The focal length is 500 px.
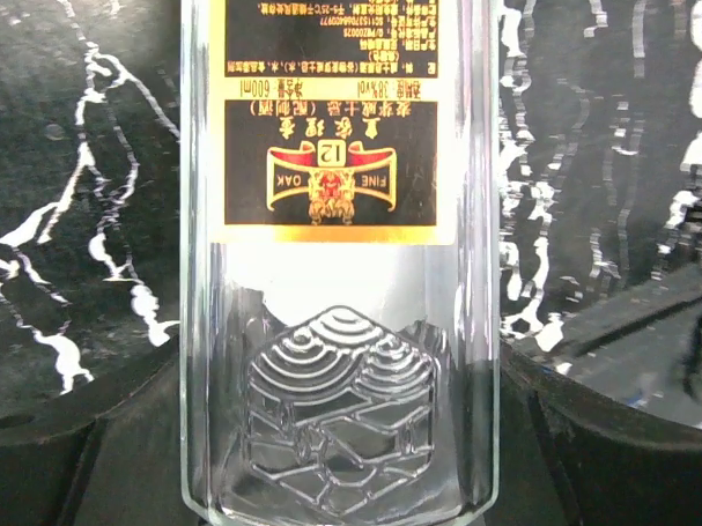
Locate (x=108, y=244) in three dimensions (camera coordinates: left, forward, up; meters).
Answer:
(0.086, 0.176, 0.006)

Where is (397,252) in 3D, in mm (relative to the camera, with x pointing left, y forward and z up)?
(-9, 95, 2)

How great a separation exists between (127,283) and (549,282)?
21.5 centimetres

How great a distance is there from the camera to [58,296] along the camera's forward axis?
0.175 meters

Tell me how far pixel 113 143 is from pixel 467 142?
123mm

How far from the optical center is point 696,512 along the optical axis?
0.174ft

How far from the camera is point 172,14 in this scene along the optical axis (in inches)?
6.26

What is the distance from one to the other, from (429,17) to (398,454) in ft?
0.274

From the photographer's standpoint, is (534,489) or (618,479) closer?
(618,479)

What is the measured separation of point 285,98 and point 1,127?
11.2 cm

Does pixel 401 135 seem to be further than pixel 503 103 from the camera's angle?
No

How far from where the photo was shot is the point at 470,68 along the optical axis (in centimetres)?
9.6

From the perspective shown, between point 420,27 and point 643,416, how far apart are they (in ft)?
0.253

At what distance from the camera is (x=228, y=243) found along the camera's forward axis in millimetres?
94

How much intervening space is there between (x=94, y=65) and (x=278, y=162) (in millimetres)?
101

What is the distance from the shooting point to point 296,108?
0.092 metres

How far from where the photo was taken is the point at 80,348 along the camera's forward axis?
18.4 centimetres

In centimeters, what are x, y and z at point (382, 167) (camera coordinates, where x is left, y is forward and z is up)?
(-0.6, 9.3, 1.8)

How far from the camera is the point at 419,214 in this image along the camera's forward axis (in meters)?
0.095

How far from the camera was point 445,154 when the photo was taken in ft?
0.311

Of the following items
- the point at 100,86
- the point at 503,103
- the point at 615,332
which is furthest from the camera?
the point at 615,332

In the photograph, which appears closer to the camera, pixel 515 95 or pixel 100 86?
pixel 100 86

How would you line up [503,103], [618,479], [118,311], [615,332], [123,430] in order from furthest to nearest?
[615,332] → [503,103] → [118,311] → [123,430] → [618,479]
